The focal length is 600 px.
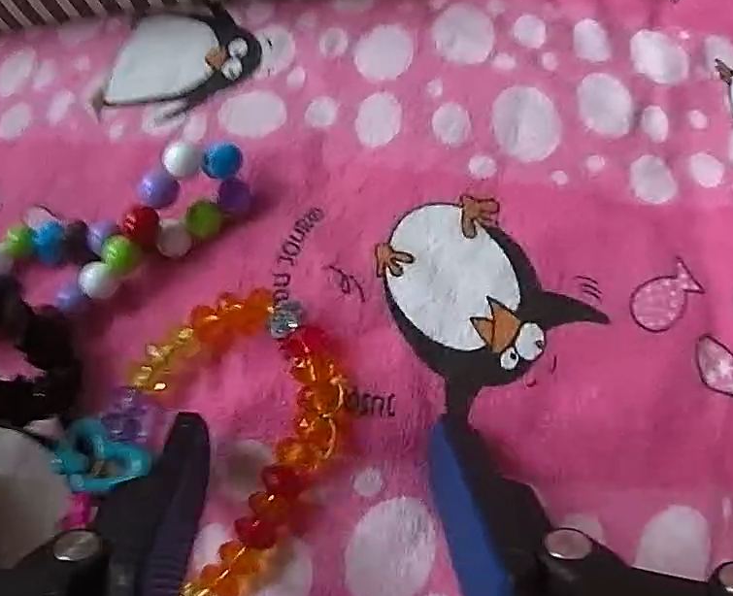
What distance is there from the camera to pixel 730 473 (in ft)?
0.371

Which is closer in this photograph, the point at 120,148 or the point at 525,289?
the point at 525,289

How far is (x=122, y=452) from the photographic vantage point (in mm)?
124

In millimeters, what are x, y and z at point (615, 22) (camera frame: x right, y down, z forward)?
(78, -83, 159)

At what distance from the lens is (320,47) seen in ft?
0.532

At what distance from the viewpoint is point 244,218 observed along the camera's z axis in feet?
0.474

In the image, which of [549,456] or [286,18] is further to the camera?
[286,18]

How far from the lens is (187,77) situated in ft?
0.533

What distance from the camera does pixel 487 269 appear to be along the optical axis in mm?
135

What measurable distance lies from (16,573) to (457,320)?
10.0cm

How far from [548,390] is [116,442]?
0.097 m

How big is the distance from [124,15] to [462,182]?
0.421ft

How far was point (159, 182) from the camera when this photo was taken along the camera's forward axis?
13.1cm

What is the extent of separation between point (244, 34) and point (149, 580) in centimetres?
15.3

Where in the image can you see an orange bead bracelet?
[304, 416]

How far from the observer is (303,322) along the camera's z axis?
13.2 centimetres

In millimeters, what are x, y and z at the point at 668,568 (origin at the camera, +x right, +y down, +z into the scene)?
(66, 58, 108)

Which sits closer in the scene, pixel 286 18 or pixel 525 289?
pixel 525 289
